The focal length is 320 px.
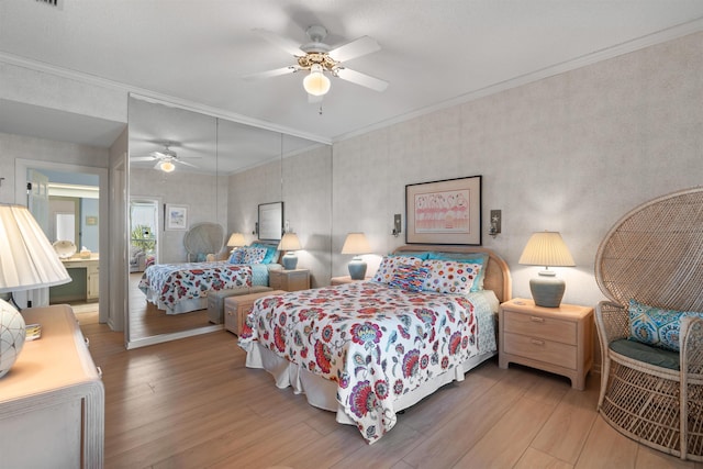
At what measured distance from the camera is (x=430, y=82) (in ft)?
11.0

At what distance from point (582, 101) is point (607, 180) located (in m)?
0.75

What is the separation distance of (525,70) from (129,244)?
14.4 ft

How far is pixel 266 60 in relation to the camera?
294 cm

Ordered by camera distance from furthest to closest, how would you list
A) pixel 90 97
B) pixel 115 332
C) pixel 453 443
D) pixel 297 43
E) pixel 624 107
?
1. pixel 115 332
2. pixel 90 97
3. pixel 624 107
4. pixel 297 43
5. pixel 453 443

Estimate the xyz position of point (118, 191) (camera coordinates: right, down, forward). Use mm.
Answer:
(-2876, -528, 4000)

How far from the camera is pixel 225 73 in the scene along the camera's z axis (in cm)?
316

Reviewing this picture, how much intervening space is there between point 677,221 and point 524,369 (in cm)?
166

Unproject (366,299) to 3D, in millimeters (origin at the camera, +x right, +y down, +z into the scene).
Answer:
(133, 579, 2902)

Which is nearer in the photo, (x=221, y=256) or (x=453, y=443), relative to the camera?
(x=453, y=443)

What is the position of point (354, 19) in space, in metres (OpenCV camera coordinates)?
(0.02, -1.57, 2.37)

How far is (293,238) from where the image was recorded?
15.9 feet

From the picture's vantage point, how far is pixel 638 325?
2.24 metres

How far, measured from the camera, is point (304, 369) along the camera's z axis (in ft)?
7.88

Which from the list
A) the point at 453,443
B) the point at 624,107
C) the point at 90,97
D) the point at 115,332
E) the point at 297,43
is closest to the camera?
the point at 453,443

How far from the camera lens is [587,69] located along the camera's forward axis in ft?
9.43

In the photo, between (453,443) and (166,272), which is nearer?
(453,443)

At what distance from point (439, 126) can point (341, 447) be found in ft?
11.3

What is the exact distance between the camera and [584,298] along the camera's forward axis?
288 cm

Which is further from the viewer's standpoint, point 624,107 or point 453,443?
point 624,107

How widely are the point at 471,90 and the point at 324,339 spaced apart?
304 cm

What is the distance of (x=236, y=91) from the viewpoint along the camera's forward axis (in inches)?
140

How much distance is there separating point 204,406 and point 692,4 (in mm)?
4427
